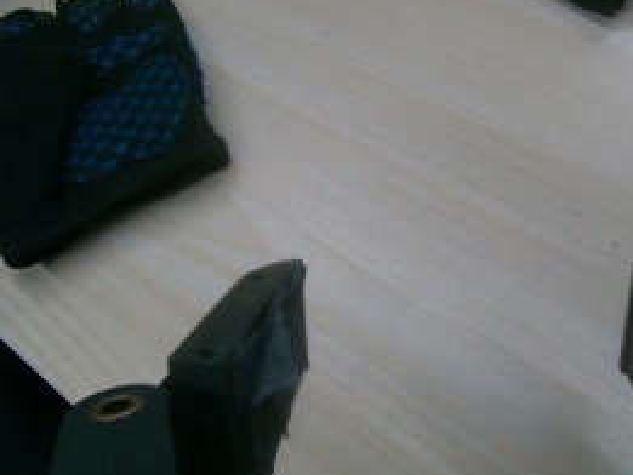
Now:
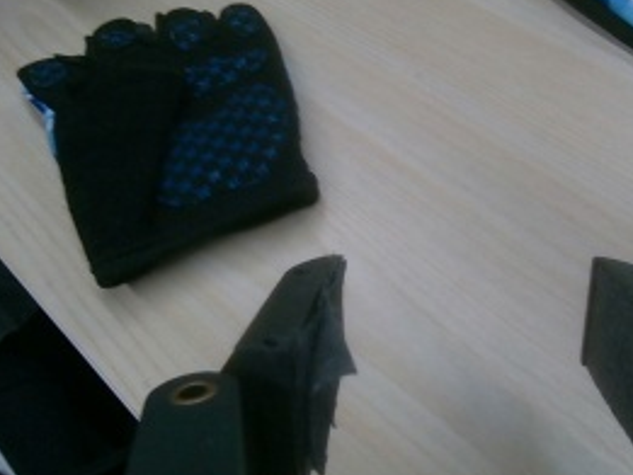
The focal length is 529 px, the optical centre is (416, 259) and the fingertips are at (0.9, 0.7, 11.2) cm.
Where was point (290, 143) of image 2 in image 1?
[194, 108]
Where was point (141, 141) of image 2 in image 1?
[44, 123]
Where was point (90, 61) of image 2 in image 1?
out of view
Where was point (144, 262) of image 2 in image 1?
[51, 238]
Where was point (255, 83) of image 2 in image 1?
[158, 55]
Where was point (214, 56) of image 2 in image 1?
[117, 35]
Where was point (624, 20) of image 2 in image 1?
out of view
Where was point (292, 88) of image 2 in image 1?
[195, 56]
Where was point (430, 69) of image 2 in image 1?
[336, 25]
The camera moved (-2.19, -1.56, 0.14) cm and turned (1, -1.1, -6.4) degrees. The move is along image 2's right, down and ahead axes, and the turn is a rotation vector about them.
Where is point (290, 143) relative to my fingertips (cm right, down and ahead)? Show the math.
Match in image 1: (194, 108)
Lens distortion: small
Corrected for the turn = (194, 108) rotated by (-1, 1.1, 6.4) degrees = (224, 96)
Parallax in x = 224 - 290 = -66 px
Pixels from centre = 224 - 416 = -192 px
Depth = (focal length · move right - pixels from centre · move ahead) / parallax = (529 · (-2.19) - (-192) · 0.14) / (-66) = (-1158.51 - (-26.88)) / (-66) = -1131.63 / (-66) = 17.1 cm
Right of the camera = (x - centre x) · depth / focal length = (290 - 416) · 17.1 / 529 = -4.1 cm
Down from the camera = (y - centre y) · depth / focal length = (143 - 259) · 17.1 / 529 = -3.7 cm
Offset = (right, down, depth) - fingertips = (-4.1, -3.7, 17.1) - (0.9, 0.7, 11.2) = (-5.0, -4.4, 5.9) cm
Between the fingers? no
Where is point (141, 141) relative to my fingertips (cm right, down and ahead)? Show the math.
Match in image 1: (44, 123)
Lens distortion: small
Corrected for the turn = (44, 123) rotated by (-1, 1.1, 6.4) degrees = (77, 95)
Parallax in x = 77 - 141 = -64 px
Pixels from centre = 77 - 416 = -339 px
Depth = (focal length · move right - pixels from centre · move ahead) / parallax = (529 · (-2.19) - (-339) · 0.14) / (-64) = (-1158.51 - (-47.46)) / (-64) = -1111.05 / (-64) = 17.4 cm
Right of the camera = (x - centre x) · depth / focal length = (141 - 416) · 17.4 / 529 = -9.0 cm
Down from the camera = (y - centre y) · depth / focal length = (141 - 259) · 17.4 / 529 = -3.9 cm
Offset = (right, down, depth) - fingertips = (-9.0, -3.9, 17.4) - (0.9, 0.7, 11.2) = (-9.9, -4.6, 6.2) cm
Between the fingers? no
